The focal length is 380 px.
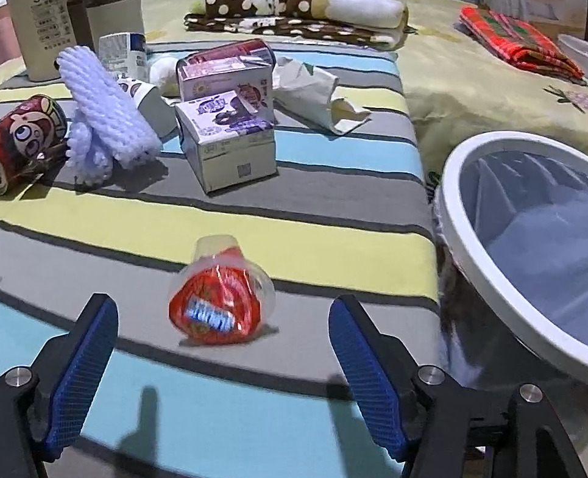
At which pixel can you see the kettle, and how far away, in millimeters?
(46, 13), 344 millimeters

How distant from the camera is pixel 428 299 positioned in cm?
18.0

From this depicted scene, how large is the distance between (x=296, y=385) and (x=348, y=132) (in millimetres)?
207

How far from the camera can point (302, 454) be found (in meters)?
0.127

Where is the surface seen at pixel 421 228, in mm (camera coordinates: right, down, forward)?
(76, -5, 215)

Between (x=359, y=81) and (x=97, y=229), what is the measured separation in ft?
0.986

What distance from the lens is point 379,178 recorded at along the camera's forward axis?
0.249 metres

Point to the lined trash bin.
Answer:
(560, 269)

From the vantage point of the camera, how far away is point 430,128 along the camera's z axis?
574 mm

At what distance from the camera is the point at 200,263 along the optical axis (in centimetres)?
15.4

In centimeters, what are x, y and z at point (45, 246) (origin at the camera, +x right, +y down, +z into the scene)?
(-15.0, 0.7, 19.3)

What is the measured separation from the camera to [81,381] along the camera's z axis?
7.6 centimetres

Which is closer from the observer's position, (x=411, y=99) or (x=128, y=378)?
(x=128, y=378)

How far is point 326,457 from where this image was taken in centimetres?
12.6

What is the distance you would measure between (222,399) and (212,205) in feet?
0.399

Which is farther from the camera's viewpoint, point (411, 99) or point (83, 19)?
point (411, 99)

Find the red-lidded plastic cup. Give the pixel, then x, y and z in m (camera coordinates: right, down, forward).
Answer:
[220,305], at (-0.030, 0.028, 0.152)

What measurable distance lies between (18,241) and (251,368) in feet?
0.562

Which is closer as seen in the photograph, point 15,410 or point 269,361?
point 15,410

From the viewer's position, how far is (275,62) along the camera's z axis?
323 millimetres
